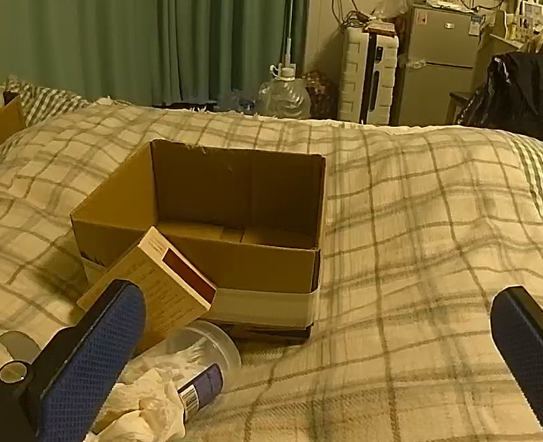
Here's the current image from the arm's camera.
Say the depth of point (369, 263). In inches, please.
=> approximately 18 in
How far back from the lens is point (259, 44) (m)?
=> approximately 2.40 m
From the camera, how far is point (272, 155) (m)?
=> approximately 0.48 m
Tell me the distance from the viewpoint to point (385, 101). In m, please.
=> approximately 2.07 m
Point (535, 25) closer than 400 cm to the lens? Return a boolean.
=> true
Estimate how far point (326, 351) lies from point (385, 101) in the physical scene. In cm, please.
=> approximately 197 cm
